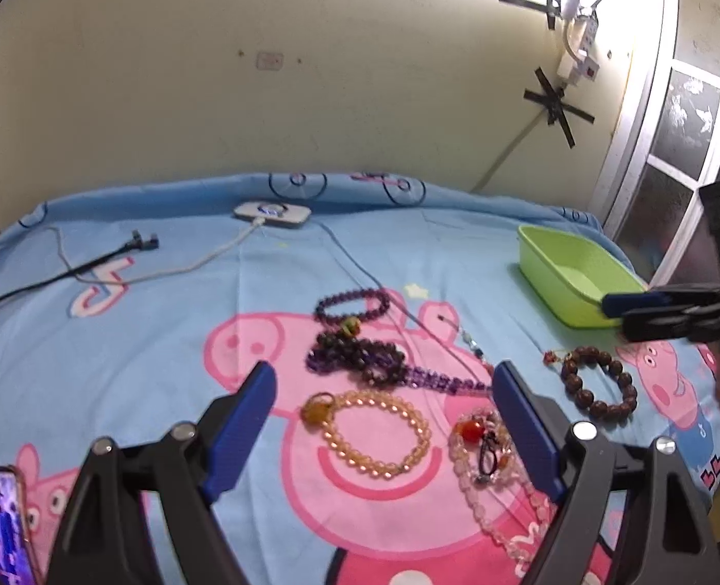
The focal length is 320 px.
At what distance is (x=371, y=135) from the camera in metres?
0.413

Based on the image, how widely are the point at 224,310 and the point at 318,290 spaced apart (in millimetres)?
88

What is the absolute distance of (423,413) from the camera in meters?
0.202

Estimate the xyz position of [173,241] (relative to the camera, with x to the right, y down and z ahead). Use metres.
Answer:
(-0.218, -0.058, 0.321)

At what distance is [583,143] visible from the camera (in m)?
0.506

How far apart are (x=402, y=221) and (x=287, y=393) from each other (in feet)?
0.989

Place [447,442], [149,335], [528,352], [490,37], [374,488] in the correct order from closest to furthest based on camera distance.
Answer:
[374,488], [447,442], [149,335], [528,352], [490,37]

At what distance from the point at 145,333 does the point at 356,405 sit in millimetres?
178

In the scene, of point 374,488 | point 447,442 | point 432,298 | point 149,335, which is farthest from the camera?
point 432,298

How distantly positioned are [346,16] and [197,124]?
0.778 feet

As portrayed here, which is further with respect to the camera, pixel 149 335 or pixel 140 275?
pixel 140 275

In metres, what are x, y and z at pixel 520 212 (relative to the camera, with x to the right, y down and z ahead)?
(0.291, -0.146, 0.511)

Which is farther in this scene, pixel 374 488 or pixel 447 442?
pixel 447 442

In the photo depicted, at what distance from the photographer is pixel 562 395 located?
0.720 feet

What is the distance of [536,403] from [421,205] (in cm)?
41.2

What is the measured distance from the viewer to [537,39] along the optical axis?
34.8 cm

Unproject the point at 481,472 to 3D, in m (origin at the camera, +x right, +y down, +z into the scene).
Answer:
(0.074, 0.115, 0.166)

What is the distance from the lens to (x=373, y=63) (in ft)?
1.129

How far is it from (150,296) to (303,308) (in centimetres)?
14.8

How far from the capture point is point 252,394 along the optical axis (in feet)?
0.304

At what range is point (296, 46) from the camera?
304mm

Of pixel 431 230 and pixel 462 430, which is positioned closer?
pixel 462 430

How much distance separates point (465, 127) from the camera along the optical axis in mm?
438
